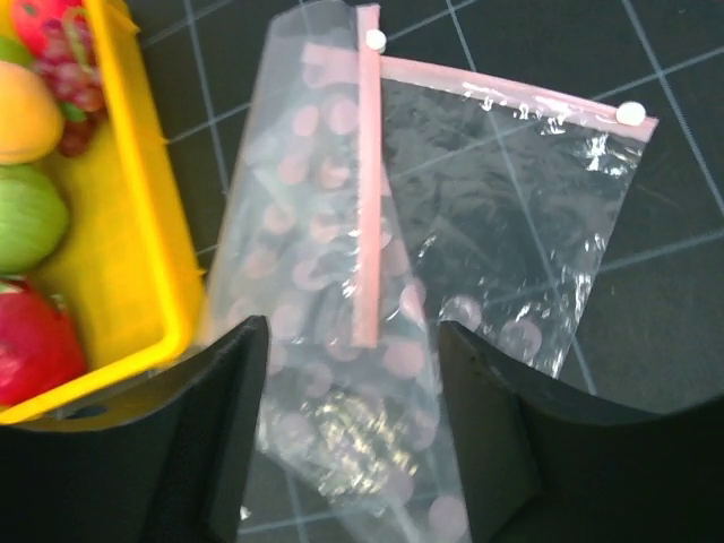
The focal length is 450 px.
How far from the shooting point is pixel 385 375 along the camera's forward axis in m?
0.307

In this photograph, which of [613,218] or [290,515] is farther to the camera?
[290,515]

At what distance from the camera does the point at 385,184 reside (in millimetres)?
327

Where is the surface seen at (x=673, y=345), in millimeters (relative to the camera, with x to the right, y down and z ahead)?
(183, 42, 259)

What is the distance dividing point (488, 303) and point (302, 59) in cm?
23.5

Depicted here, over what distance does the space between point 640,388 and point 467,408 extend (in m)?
0.209

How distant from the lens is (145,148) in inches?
13.69

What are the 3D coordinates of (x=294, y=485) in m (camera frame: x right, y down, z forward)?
(-0.049, 0.152, 0.316)

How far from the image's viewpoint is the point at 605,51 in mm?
291

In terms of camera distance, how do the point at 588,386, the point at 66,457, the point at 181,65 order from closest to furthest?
the point at 66,457 < the point at 588,386 < the point at 181,65

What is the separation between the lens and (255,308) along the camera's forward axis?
341 mm

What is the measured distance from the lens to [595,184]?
28.2 cm

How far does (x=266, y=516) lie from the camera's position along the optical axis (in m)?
0.319

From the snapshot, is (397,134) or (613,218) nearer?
(613,218)

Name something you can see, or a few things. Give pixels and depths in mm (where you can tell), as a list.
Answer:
- clear bubble sheet (300, 272)
- zip-top bag (510, 215): 295 mm

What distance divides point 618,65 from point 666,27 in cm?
3.5

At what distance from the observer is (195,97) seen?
38.8 cm

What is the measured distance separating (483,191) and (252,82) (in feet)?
0.711
